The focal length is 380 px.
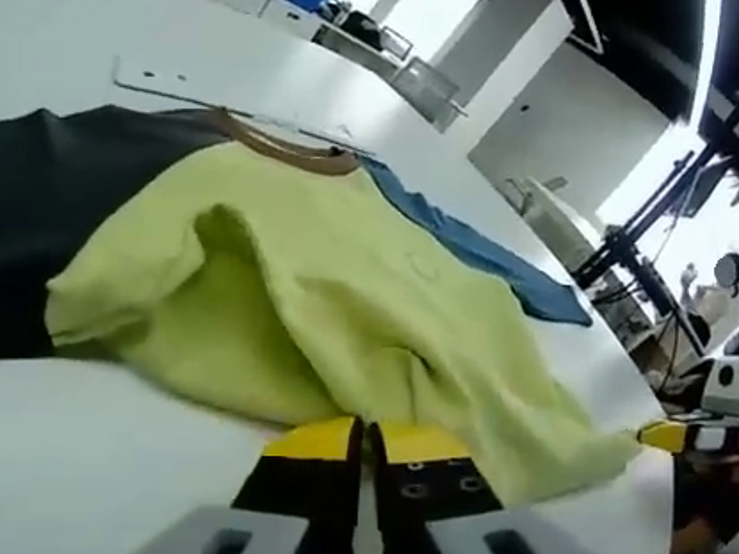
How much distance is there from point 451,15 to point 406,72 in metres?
2.812

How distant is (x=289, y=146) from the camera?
28.6cm

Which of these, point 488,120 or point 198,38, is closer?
point 198,38

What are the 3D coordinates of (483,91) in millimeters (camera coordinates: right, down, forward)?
(1274, -2032, 3662)

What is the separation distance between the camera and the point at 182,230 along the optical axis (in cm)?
13.7

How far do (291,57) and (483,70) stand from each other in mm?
3857

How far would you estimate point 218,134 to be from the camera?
8.95 inches

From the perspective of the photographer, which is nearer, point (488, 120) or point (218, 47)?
point (218, 47)

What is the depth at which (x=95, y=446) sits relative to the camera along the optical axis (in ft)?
0.275

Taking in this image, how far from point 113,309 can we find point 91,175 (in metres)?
0.080

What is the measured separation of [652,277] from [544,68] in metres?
4.722

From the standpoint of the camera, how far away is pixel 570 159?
4052 mm

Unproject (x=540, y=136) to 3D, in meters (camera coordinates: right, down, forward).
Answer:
(2.213, -1.785, 4.240)

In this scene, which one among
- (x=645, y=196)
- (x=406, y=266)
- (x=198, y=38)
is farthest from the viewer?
(x=645, y=196)

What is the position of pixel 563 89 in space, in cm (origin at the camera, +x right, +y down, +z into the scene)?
(254.3, -239.3, 396.9)

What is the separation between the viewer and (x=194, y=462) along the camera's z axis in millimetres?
102

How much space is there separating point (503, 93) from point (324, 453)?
180.83 inches

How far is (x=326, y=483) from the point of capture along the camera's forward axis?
0.080 metres

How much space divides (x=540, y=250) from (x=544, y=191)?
5.733 feet

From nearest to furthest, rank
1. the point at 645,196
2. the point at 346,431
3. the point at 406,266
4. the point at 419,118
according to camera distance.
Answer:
the point at 346,431 < the point at 406,266 < the point at 419,118 < the point at 645,196

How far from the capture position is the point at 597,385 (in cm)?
37.0

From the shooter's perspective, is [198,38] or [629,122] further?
[629,122]

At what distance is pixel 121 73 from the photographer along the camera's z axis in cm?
21.7
